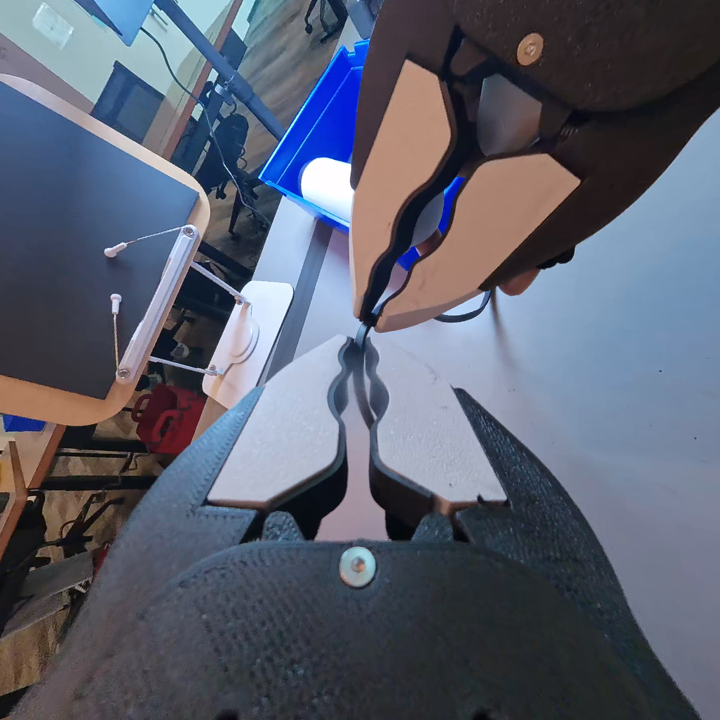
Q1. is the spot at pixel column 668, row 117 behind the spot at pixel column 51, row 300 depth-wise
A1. no

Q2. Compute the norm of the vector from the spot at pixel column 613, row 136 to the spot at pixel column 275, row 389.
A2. 0.115 m

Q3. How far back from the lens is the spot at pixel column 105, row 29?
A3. 3.318 m

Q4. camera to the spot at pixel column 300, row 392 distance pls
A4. 0.093 m

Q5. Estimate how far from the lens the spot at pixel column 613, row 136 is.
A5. 0.078 m

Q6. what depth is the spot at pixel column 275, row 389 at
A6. 0.094 m

